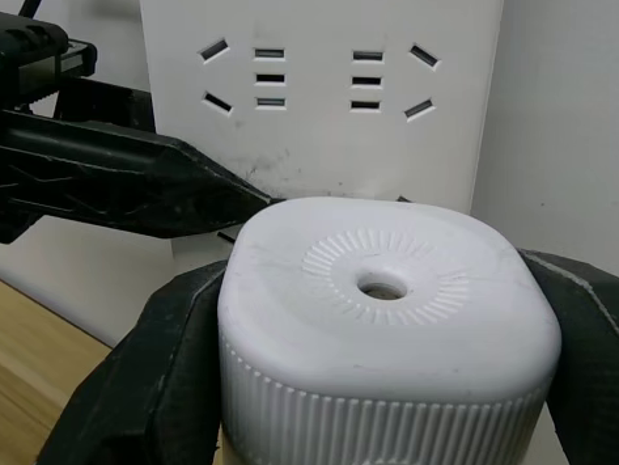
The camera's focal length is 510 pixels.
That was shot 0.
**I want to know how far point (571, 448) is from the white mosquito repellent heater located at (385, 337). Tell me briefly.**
It's about 1.4 in.

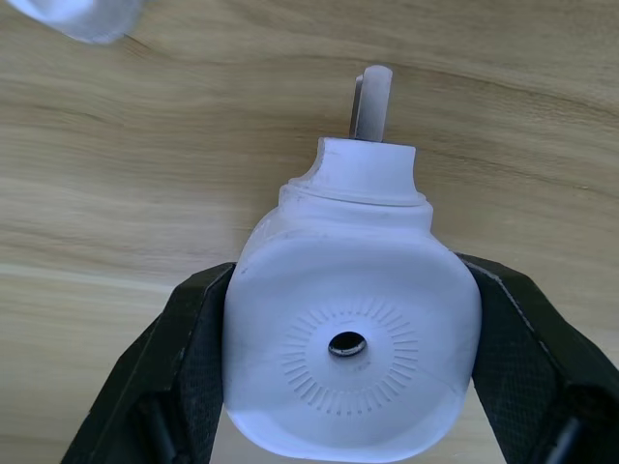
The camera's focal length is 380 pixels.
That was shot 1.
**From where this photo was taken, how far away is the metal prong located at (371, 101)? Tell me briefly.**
Around 3.5 in.

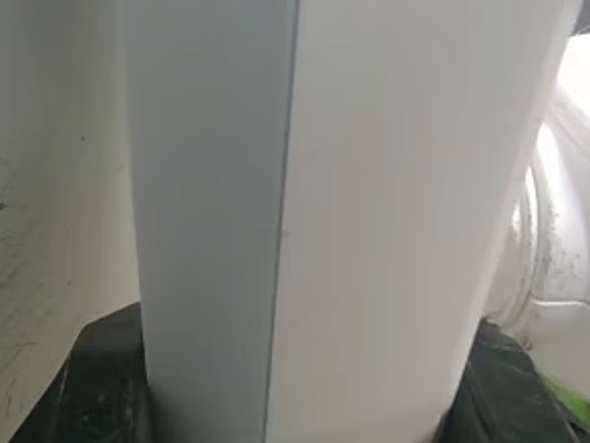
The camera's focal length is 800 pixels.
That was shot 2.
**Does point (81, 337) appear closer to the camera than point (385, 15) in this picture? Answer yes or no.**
No.

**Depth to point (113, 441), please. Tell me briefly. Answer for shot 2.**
It's 2.5 in away.

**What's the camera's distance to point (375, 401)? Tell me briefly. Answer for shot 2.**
Estimated at 2.7 in.

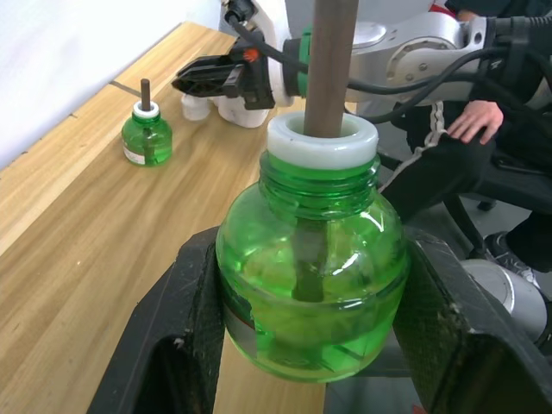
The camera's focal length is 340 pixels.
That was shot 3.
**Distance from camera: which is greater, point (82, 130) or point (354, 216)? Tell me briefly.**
Point (82, 130) sits farther back.

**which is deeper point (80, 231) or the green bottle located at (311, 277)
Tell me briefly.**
Point (80, 231) is the more distant one.

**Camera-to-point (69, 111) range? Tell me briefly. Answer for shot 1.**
Its depth is about 3.9 in.

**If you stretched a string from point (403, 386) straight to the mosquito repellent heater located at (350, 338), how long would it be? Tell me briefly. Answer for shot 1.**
It comes to 0.6 in.

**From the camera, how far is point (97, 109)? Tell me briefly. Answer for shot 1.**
4.0 in.

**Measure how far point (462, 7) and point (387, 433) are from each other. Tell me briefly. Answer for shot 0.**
Just about 3.4 in.

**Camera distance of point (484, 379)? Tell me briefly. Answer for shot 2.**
Its depth is about 2.9 in.

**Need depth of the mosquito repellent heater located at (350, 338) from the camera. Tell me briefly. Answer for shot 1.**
3.3 in, roughly.

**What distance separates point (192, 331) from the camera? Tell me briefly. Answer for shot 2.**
Roughly 2.6 in from the viewpoint.

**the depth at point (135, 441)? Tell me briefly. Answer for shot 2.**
Estimated at 2.6 in.

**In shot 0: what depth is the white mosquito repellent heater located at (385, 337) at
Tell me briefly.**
It's 2.9 in away.

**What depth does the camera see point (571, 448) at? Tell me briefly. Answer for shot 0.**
The camera is 3.0 in from point (571, 448).

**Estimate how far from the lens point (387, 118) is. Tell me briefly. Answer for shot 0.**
Looks like 4.6 in.

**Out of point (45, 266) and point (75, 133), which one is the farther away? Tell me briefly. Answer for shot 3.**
Point (75, 133), by depth.

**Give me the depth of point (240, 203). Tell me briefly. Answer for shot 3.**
I'd say 3.0 in.

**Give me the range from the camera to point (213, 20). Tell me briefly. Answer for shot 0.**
Estimated at 4.4 in.

